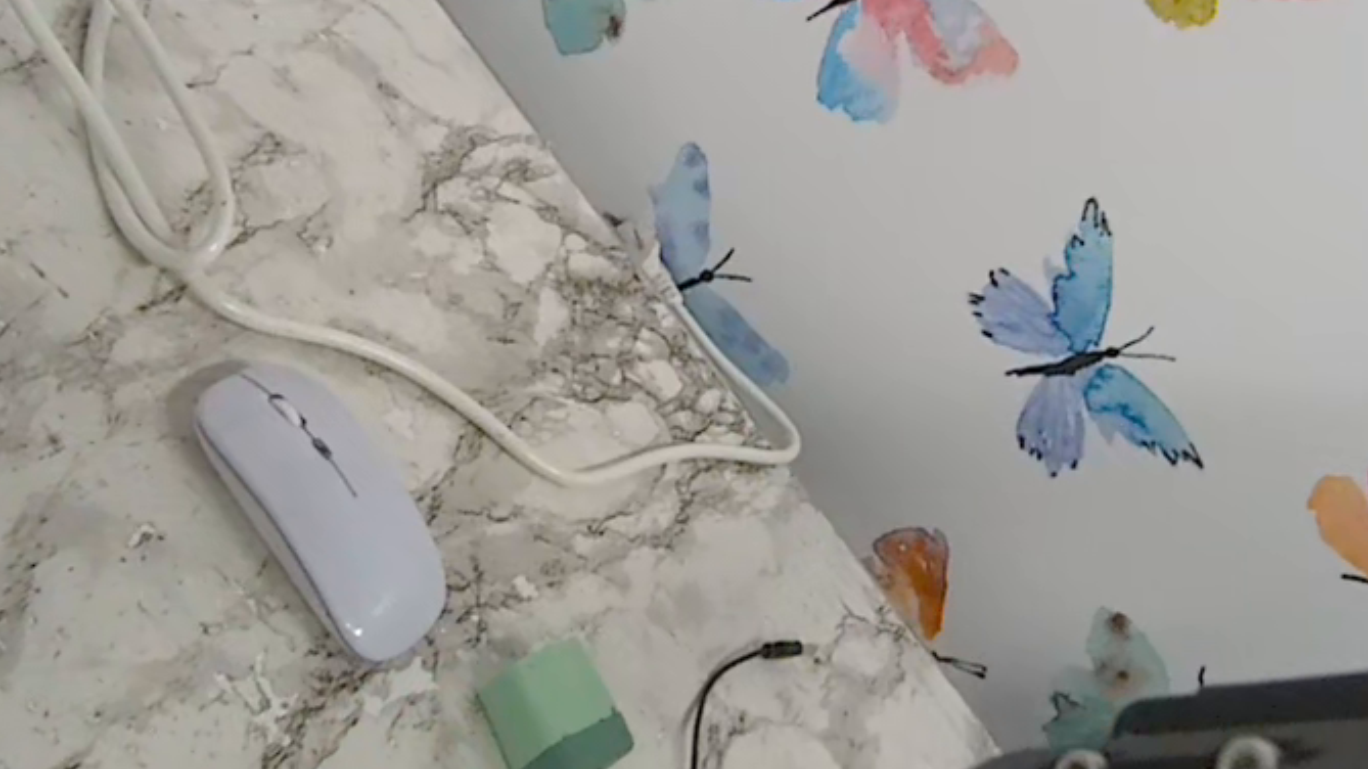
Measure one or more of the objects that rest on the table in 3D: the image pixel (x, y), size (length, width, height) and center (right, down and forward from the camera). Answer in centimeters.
1. white computer mouse: [332, 506], [10.8, 5.0, 2.7], [-13.1, 4.1, 49.9] cm

